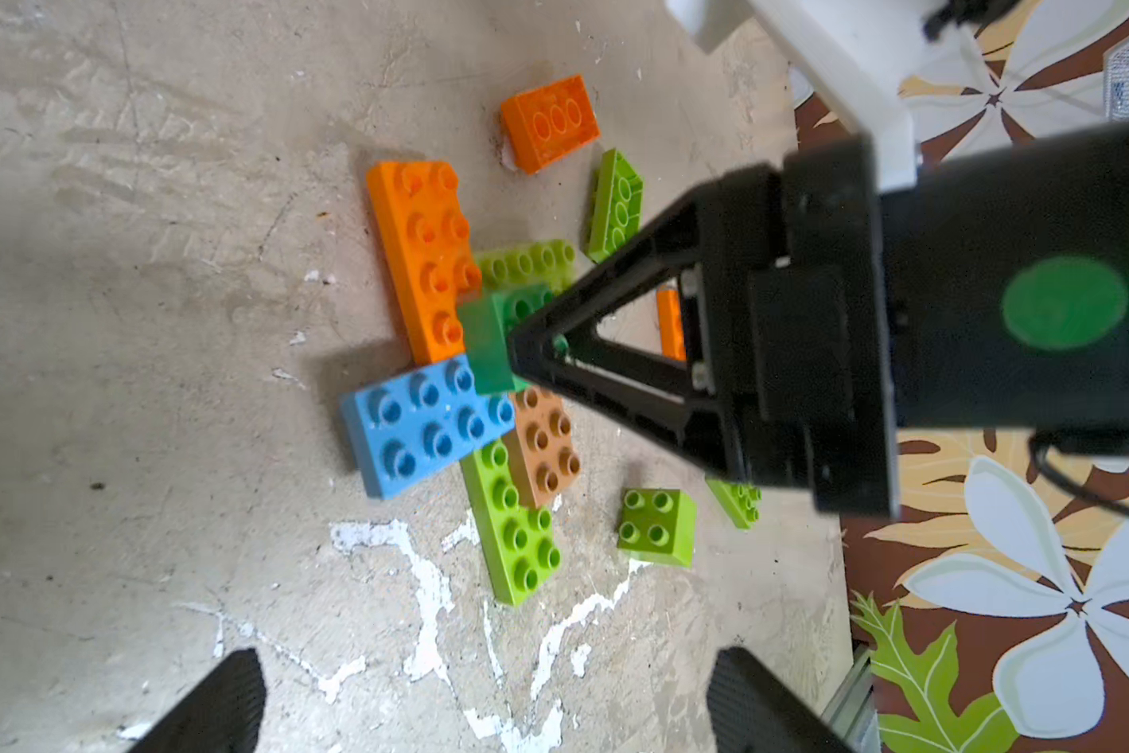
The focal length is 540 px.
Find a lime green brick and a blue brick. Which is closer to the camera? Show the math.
Lime green brick: pixel (519, 549), depth ~ 21.0 cm
Blue brick: pixel (418, 419), depth ~ 17.3 cm
Depths: 17.3 < 21.0
Closer: blue brick
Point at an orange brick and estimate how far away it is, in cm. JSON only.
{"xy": [551, 121], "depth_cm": 25.6}
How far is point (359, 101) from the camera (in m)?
0.192
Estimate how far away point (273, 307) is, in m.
0.161
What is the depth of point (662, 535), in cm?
26.2
